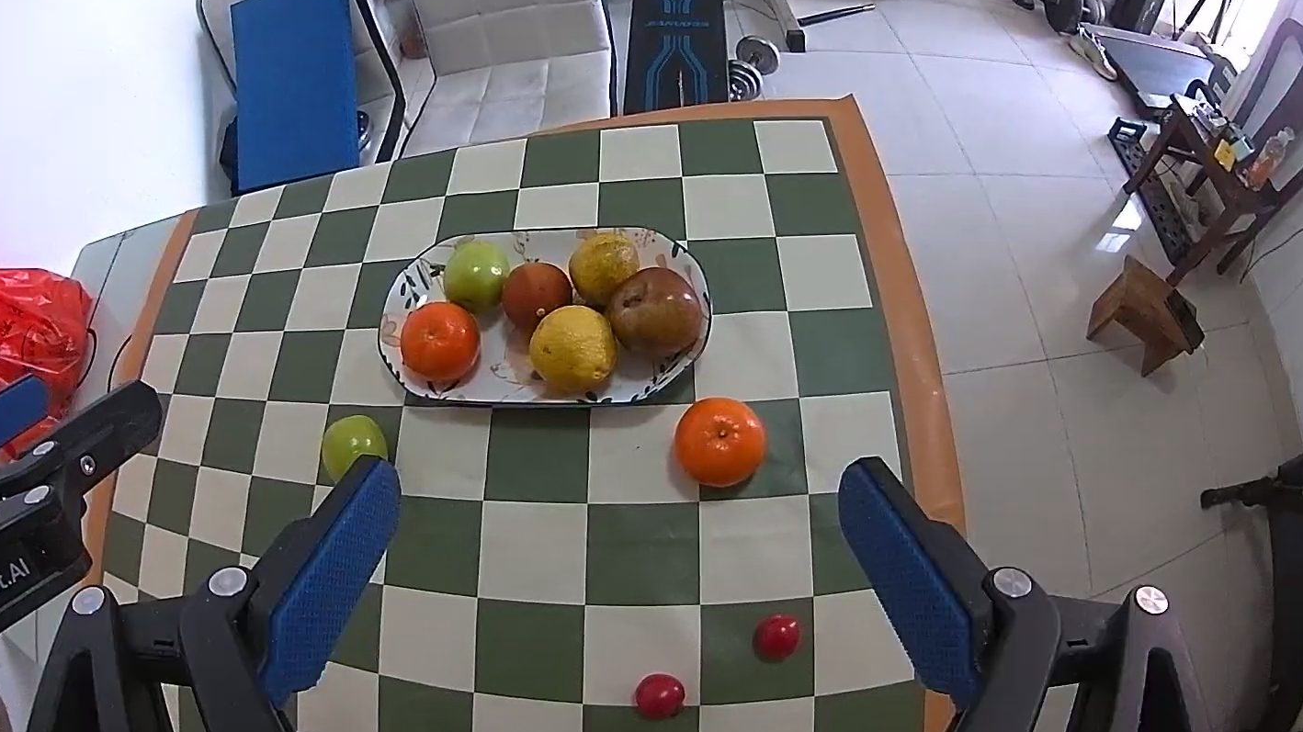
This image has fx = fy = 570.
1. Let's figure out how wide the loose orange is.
~6.3 centimetres
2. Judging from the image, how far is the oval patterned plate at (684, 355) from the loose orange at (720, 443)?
~8.1 centimetres
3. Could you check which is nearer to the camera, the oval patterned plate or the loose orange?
the loose orange
